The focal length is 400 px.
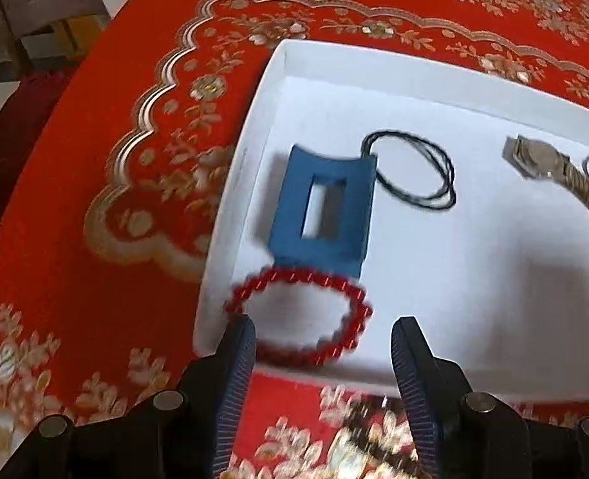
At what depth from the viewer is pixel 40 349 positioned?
0.192 meters

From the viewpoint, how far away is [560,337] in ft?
0.645

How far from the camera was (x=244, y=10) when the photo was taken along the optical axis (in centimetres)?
31.3

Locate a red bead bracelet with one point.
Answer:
(304,321)

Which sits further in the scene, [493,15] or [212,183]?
[493,15]

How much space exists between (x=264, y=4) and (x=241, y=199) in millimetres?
217

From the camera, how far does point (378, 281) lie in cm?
21.1

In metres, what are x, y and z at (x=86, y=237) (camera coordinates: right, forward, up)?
(-0.129, 0.222, 0.001)

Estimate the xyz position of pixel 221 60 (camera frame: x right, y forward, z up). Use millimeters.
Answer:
(-58, 283, 138)

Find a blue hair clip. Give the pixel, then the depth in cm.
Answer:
(323,208), 22.8 cm

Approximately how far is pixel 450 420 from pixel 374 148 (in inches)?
7.92

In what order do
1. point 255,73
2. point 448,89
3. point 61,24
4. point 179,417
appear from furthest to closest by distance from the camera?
point 61,24, point 255,73, point 448,89, point 179,417

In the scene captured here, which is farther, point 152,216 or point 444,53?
point 444,53

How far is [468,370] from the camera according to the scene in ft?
0.624

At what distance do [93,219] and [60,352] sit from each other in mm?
84

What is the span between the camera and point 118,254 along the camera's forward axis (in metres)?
0.218

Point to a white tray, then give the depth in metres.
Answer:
(455, 83), 0.250 metres

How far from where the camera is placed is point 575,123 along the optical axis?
24.7 cm

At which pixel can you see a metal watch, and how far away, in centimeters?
[558,170], 22.8 centimeters

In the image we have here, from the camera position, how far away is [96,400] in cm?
18.3

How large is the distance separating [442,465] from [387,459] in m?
0.129
